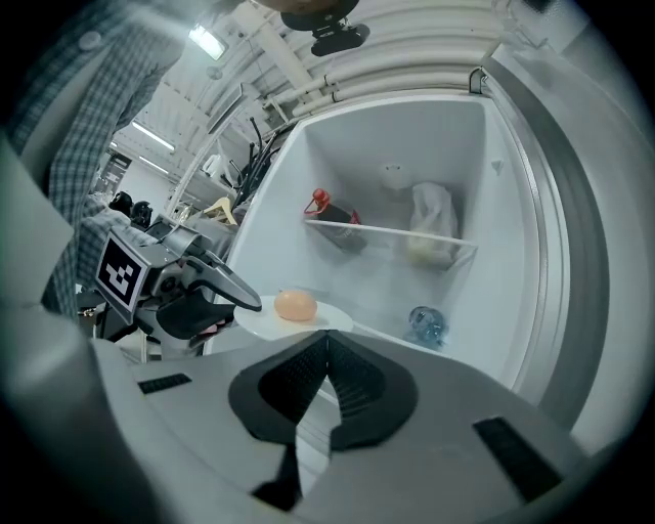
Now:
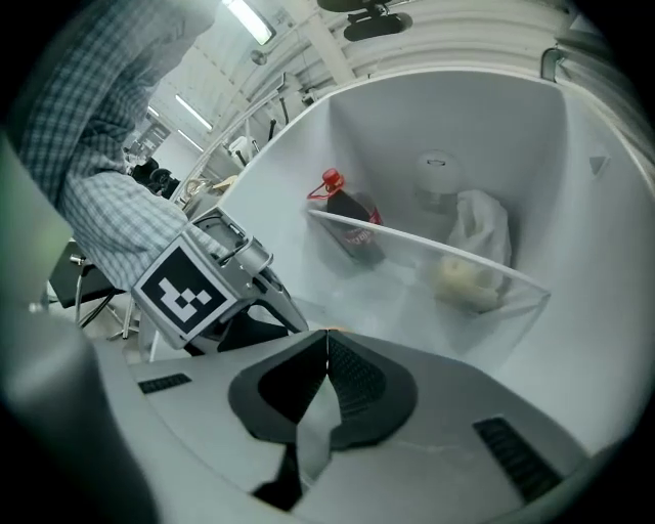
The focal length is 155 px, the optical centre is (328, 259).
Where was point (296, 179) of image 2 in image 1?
[293, 200]
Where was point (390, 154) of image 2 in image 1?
[357, 165]
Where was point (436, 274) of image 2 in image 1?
[406, 248]
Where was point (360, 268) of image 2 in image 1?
[350, 255]
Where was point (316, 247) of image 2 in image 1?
[314, 246]
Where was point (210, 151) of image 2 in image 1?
[189, 178]
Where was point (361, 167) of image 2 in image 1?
[336, 177]
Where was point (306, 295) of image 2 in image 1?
[313, 285]
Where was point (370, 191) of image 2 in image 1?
[347, 197]
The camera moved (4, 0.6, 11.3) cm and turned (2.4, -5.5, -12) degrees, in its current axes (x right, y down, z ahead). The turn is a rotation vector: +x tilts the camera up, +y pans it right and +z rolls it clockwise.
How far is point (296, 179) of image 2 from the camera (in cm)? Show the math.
In image 1: (293, 200)
Lens distortion: small
Corrected for the turn = (293, 200) rotated by (-2.4, 5.5, 12) degrees = (321, 204)
Disparity in x = 321 - 296 = 25 px
Pixels from centre = 321 - 328 = -7 px
Depth = (focal length * move right - pixels from centre * move ahead) / disparity = (155 * 4 - (-7) * 11.3) / 25 = (620 - (-79.1)) / 25 = 699.1 / 25 = 28.0 cm
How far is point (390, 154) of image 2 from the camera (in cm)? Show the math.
In image 1: (357, 165)
Lens distortion: too large to triangulate
Depth by eye ~ 29.1 cm
